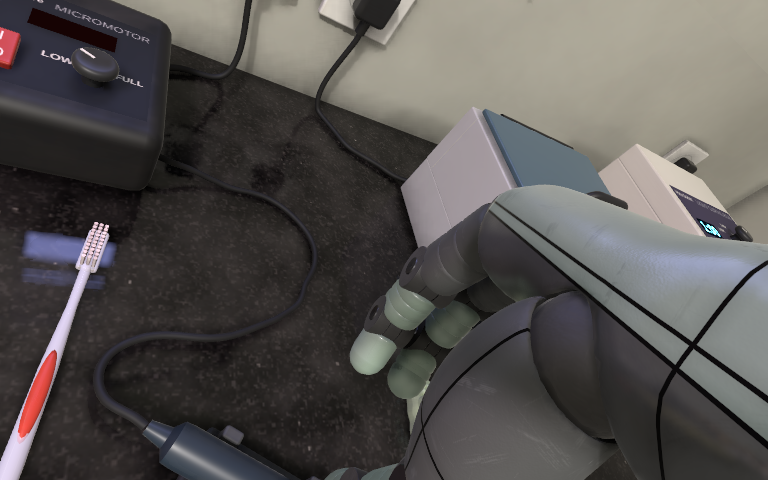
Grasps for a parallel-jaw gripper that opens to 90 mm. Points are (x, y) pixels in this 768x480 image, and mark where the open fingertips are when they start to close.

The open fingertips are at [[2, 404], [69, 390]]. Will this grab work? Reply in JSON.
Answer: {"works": true}

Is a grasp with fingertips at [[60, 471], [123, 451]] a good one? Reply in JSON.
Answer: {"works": false, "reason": "misses"}

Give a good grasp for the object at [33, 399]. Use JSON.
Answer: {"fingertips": [[12, 396], [60, 400]]}

